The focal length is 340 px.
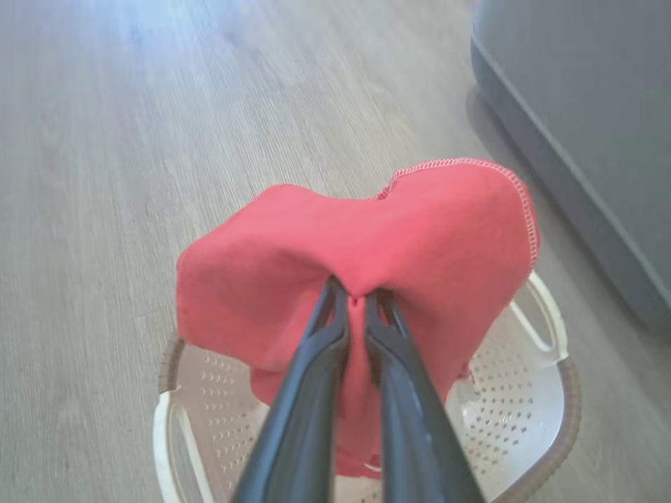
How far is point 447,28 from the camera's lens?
66.4 centimetres

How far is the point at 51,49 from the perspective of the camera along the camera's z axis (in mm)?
634

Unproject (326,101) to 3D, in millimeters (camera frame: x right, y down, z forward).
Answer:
(-16, -255, 577)

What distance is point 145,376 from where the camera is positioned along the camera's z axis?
1.344 ft

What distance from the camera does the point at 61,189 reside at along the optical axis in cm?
51.5

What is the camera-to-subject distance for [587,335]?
0.414 metres

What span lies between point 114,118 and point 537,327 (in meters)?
0.661

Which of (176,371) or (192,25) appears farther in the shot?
(192,25)

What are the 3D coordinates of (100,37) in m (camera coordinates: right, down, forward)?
(-0.438, -0.400, 0.645)

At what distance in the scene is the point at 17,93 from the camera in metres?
0.591

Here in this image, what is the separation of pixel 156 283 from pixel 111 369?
10.7cm

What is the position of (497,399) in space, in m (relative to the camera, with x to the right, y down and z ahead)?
(0.162, 0.150, 0.333)

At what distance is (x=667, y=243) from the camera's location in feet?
0.940

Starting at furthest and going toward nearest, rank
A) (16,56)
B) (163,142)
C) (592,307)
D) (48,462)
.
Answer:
(16,56), (163,142), (592,307), (48,462)

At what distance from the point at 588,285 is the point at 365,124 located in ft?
1.350

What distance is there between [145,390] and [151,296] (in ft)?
0.363

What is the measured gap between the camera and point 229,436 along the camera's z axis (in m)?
0.321

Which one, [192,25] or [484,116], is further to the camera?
[192,25]

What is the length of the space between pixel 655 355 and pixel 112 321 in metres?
0.691

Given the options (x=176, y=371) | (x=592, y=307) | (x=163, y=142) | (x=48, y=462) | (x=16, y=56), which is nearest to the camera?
(x=176, y=371)

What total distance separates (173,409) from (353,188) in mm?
355

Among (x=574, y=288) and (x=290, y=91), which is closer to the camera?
(x=574, y=288)

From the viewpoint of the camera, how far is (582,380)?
1.288 ft
